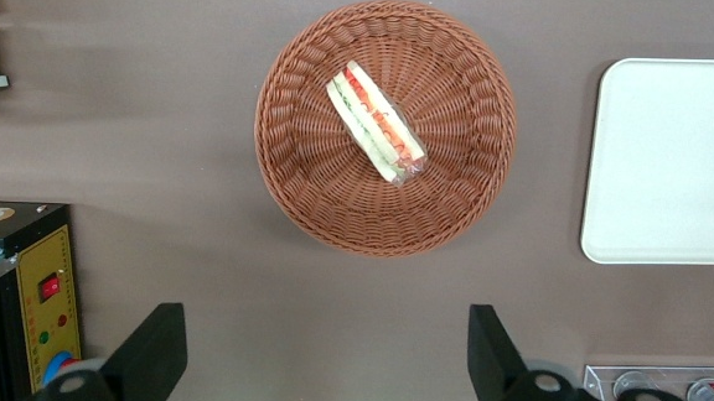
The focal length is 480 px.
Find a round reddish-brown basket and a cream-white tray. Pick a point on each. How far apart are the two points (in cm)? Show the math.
Round reddish-brown basket: at (291, 178), depth ≈ 57.0 cm
Cream-white tray: at (679, 165), depth ≈ 60.7 cm
Difference across the image ≈ 48.7 cm
Depth difference = 60.7 - 57.0 = 3.7 cm
Straight-line distance = √(difference across the image² + depth difference²) = √(48.7² + 3.7²) = 48.8 cm
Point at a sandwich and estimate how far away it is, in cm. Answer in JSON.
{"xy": [376, 121], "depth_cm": 49.1}
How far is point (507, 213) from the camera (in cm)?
62.0
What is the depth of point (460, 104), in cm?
57.2
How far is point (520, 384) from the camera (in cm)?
10.4
